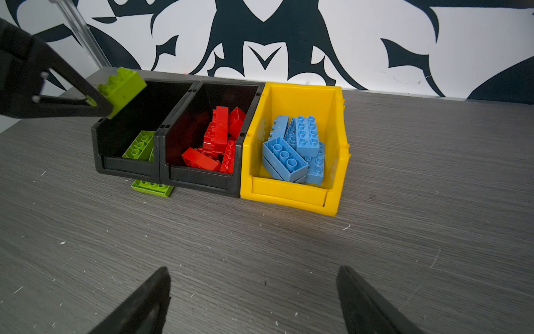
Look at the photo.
Question: If the arm's fingers were set just wide enough for the yellow container located at <290, 100>, would they be too wide for the blue brick located at <284, 159>?
Answer: yes

Question: Would the blue brick located at <284, 159> take up less room on the table than the yellow container located at <290, 100>?
Answer: yes

Question: Is the claim 'the black bin located at <182, 131> is not on the left side of the photo' correct?
Answer: no

Question: To look directly at the black bin located at <182, 131>, should a person sharing the camera's viewpoint turn left or right?
Answer: left

